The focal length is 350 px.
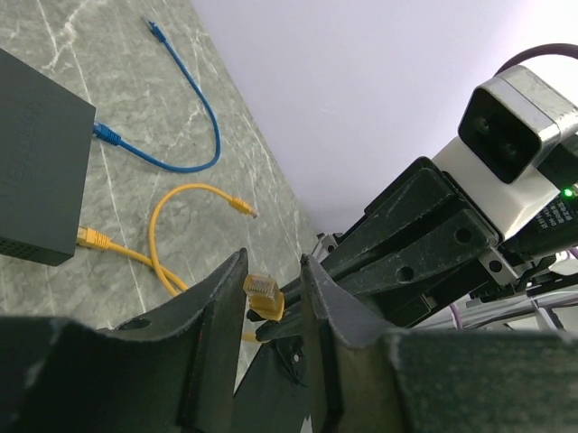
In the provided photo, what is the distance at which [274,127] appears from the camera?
2.483 ft

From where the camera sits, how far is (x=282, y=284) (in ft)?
1.861

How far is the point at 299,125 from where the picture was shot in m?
0.742

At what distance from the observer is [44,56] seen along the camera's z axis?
34.2 centimetres

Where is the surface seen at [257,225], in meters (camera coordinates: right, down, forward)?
(-0.048, 0.012, 0.575)

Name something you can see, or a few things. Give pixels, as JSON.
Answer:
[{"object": "yellow cable", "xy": [91, 238]}, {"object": "blue cable", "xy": [200, 94]}]

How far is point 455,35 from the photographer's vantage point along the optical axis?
2.021ft

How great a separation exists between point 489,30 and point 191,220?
590 millimetres

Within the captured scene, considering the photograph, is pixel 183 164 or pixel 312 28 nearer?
pixel 183 164

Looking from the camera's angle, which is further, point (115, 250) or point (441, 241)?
point (115, 250)

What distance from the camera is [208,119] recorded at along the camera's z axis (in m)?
0.571

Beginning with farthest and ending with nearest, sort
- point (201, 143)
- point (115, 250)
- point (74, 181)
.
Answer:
1. point (201, 143)
2. point (115, 250)
3. point (74, 181)

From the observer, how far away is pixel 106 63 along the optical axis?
412 millimetres

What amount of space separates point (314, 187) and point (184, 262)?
435 mm

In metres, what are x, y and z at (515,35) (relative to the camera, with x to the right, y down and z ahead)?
(0.384, -0.310, 0.591)

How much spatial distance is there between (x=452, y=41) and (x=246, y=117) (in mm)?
401

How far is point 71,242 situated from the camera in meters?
0.265

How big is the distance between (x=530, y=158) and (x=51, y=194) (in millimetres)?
307
